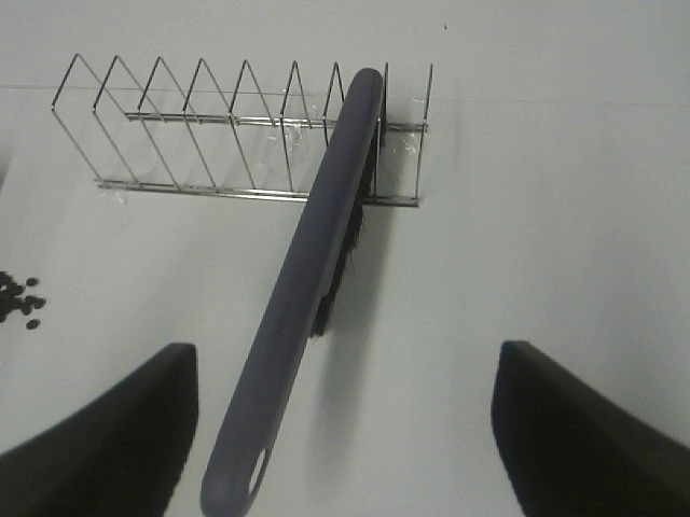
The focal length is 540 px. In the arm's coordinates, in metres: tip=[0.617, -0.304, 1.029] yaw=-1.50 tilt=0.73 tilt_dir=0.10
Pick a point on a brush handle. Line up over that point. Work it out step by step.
Brush handle: at (250, 425)
Where the gripper would land: (345, 425)
Offset right in the image ≈ -0.049 m
Offset up in the image ≈ -0.005 m
Image right, in the arm's axes = (cos(yaw), sin(yaw)) = (cos(-1.50), sin(-1.50)) = (0.071, -0.997)
Image up, in the arm's axes = (-sin(yaw), cos(yaw)) = (0.997, 0.071)
Move = offset right × image right + offset up × image up = -0.049 × (0.071, -0.997) + (-0.005) × (0.997, 0.071) = (-0.008, 0.048) m
Target = tip + move = (0.617, -0.304) + (-0.008, 0.048) = (0.609, -0.256) m
Length of the move = √((-0.008)² + 0.048²) = 0.049 m
Lined up before moving (within 0.02 m)? 0.049 ≥ 0.02, so no
